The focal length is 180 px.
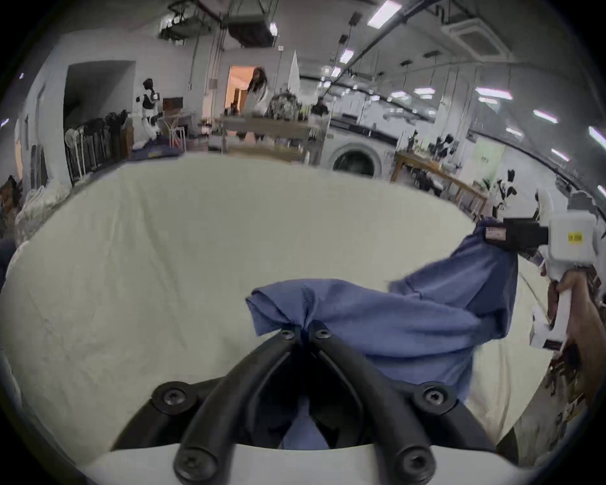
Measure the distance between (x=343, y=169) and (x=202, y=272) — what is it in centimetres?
138.0

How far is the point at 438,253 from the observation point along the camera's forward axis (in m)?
0.448

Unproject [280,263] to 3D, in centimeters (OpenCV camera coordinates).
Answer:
(-3.8, 3.5, 31.0)

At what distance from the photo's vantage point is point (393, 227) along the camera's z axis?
1.656ft

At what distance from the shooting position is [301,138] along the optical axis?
137.4cm

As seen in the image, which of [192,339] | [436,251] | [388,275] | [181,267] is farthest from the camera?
[436,251]

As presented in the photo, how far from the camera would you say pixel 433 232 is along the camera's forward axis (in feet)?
1.810

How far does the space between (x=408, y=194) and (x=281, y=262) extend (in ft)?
2.789

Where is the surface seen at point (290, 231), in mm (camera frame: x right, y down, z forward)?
(-27, -23, 384)

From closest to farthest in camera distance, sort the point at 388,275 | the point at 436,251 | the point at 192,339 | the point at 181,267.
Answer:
1. the point at 192,339
2. the point at 181,267
3. the point at 388,275
4. the point at 436,251

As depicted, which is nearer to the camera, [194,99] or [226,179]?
[226,179]

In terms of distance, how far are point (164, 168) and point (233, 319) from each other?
26.41 inches

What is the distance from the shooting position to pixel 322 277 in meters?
0.304

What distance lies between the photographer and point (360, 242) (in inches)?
15.96

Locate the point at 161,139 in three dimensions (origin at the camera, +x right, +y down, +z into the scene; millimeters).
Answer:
(-2542, -1852, 2294)

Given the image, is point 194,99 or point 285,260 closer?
point 285,260

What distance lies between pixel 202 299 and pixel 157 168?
2.126ft

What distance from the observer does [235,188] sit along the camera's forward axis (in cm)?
49.0

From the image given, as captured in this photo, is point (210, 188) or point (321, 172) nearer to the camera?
point (210, 188)

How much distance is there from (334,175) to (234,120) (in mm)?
984

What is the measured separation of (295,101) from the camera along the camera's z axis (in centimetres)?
120.5

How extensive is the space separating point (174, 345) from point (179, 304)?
0.196ft

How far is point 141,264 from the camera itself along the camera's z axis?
9.08 inches
